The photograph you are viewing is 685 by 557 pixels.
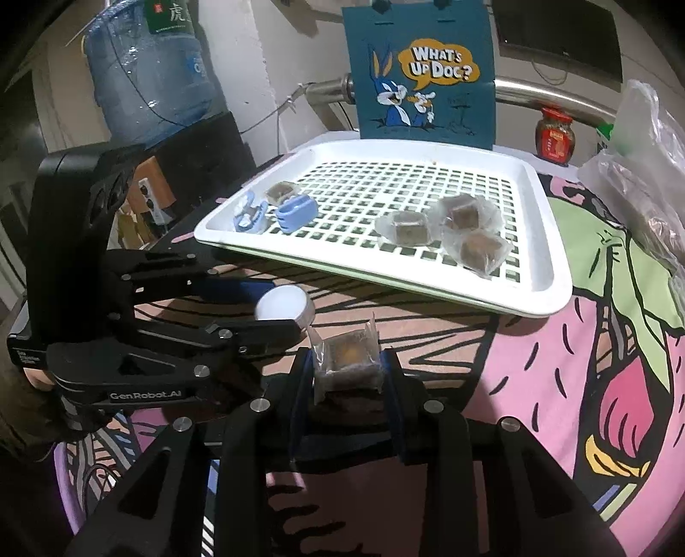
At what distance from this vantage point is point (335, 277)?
198mm

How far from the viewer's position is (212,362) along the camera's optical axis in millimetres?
106

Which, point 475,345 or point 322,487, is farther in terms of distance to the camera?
point 475,345

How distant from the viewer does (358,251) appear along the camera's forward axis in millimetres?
152

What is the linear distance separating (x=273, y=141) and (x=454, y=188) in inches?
17.95

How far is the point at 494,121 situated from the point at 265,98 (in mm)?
460

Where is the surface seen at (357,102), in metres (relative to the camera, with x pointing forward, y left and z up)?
(0.408, -0.024, 0.350)

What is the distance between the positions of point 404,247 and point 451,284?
69 millimetres

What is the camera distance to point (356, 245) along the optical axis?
201 millimetres

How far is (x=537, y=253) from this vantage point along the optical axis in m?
0.153

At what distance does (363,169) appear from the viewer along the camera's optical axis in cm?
31.4

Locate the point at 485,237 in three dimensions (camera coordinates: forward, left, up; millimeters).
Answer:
(157, -95, 34)

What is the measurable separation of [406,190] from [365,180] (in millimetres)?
57

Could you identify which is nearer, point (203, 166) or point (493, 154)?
point (493, 154)

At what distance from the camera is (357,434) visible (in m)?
0.116

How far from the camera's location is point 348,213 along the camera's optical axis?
238 millimetres

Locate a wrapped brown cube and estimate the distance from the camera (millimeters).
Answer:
[348, 359], 115 millimeters

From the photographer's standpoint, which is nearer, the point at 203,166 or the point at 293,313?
the point at 293,313

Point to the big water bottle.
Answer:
(148,73)

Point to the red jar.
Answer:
[555,137]
